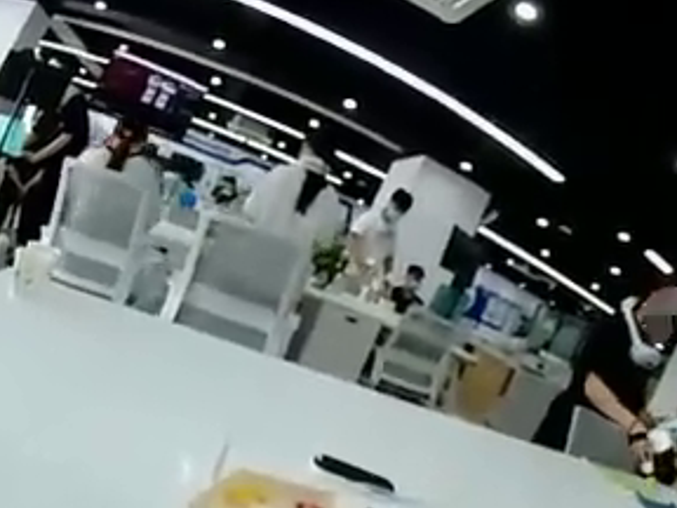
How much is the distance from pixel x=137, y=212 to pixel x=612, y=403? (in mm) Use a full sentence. As the crow flies, pixel x=137, y=212 to pixel x=612, y=403 is 1956 millimetres.
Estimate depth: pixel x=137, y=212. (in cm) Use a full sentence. Pixel x=137, y=212 sits 195.0 centimetres from the camera.
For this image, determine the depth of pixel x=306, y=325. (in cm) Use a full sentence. Measured from the camera, pixel x=306, y=325 is 294.4 centimetres away.
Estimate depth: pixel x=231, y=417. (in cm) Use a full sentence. Along the camera's viewing axis, pixel x=231, y=417 is 67.8 centimetres out.
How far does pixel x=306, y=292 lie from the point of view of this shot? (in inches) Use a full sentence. The estimated depth of pixel x=306, y=292 from the camera is 116.0 inches.
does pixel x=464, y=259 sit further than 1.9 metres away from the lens Yes
